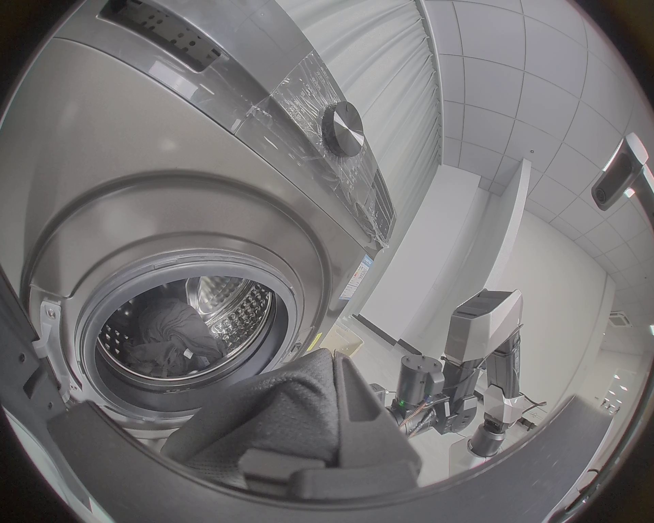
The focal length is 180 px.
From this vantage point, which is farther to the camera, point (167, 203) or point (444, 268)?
point (444, 268)

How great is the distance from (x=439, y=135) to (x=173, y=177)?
2.921m

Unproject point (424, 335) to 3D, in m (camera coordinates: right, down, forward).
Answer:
(1.351, 1.029, 2.142)

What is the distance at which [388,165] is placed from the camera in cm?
122.5

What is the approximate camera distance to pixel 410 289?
88.13 inches

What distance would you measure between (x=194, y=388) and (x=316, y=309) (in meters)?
0.305

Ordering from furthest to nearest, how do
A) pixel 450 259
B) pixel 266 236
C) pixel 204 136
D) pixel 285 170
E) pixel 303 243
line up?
1. pixel 450 259
2. pixel 303 243
3. pixel 266 236
4. pixel 285 170
5. pixel 204 136

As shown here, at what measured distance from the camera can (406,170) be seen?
1509mm

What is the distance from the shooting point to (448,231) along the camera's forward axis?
7.046ft

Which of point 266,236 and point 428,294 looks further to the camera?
point 428,294

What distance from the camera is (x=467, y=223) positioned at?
82.43 inches

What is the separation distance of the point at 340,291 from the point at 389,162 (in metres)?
1.285

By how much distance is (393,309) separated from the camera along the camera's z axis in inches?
90.33

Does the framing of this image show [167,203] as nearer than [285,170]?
Yes

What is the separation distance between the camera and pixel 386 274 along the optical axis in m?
2.398

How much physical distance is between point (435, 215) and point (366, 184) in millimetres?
2557

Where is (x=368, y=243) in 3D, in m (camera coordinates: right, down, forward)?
(0.085, -0.035, 0.348)

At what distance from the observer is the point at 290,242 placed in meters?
0.214

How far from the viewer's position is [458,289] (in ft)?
6.669

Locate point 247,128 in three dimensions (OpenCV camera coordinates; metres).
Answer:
(-0.060, -0.100, 0.107)

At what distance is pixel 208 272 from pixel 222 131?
12.0 centimetres

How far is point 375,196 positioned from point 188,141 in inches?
10.35

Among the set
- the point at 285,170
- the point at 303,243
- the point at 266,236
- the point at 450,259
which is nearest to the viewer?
the point at 285,170
